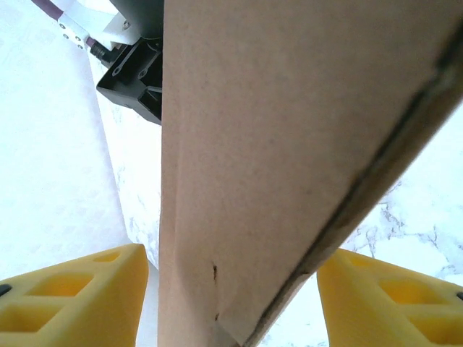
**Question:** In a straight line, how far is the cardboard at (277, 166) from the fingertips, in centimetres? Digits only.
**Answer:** 4.6

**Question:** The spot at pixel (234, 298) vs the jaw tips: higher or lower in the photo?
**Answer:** lower

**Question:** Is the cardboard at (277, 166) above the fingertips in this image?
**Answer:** yes

